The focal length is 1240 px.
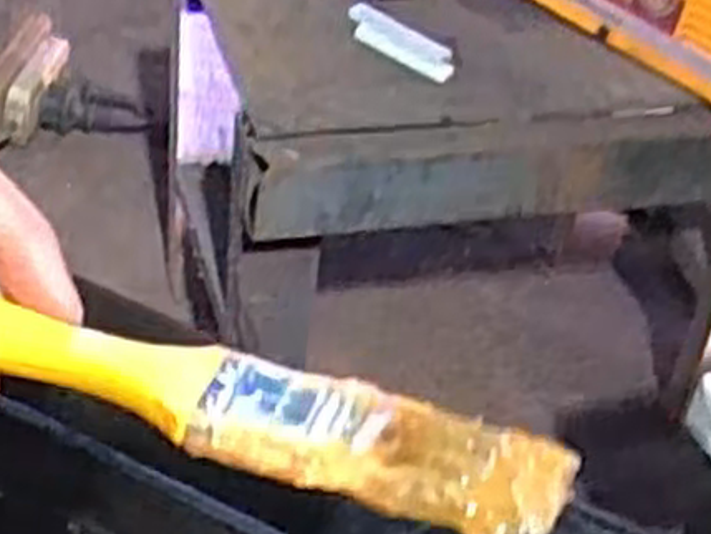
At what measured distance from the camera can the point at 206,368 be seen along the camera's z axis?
0.255 meters

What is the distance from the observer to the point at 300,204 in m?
0.676

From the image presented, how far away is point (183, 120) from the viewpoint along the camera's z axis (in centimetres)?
85.0

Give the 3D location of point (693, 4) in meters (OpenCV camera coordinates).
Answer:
(0.178, -0.137, 0.699)

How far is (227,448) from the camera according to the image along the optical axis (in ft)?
0.801

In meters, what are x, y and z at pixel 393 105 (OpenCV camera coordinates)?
(0.019, -0.085, 0.683)

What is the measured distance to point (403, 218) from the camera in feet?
2.294

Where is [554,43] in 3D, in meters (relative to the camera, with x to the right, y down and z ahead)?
(0.114, -0.127, 0.753)

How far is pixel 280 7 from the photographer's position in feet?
2.400

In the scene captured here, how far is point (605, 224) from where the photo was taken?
3.382 feet

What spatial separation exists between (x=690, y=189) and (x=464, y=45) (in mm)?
153

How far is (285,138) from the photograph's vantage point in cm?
64.6

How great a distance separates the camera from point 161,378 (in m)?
0.255

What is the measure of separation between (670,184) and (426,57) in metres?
0.157
